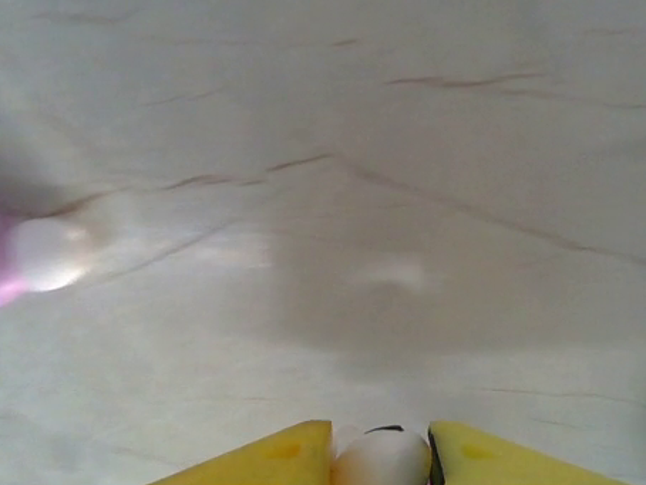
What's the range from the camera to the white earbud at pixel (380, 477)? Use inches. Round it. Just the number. 3
